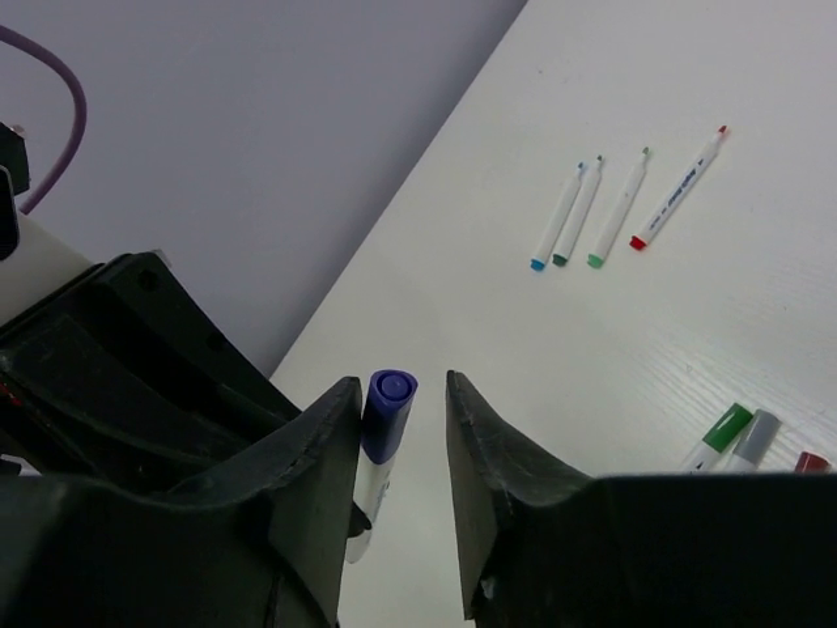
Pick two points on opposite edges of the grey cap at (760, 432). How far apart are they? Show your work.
True span ~ 2.9 cm
Edge pixels: (745, 458), (771, 414)
Span in the image = sqrt((771 - 745)**2 + (458 - 414)**2) = 51 px
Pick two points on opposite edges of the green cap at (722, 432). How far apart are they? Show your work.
True span ~ 3.0 cm
Edge pixels: (710, 447), (744, 409)
Span in the image = sqrt((744 - 710)**2 + (447 - 409)**2) = 51 px
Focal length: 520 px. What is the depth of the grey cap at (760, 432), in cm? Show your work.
Distance from the camera = focal length * true span / span in the image = 520 * 2.9 / 51 = 29.6 cm
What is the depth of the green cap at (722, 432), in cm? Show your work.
Distance from the camera = focal length * true span / span in the image = 520 * 3.0 / 51 = 30.6 cm
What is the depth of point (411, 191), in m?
0.71
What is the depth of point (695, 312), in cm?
35.0
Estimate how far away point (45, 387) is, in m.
0.15
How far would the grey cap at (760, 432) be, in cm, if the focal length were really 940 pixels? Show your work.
Distance from the camera = focal length * true span / span in the image = 940 * 2.9 / 51 = 53.5 cm
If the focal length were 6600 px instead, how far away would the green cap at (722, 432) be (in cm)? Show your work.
Distance from the camera = focal length * true span / span in the image = 6600 * 3.0 / 51 = 388.2 cm
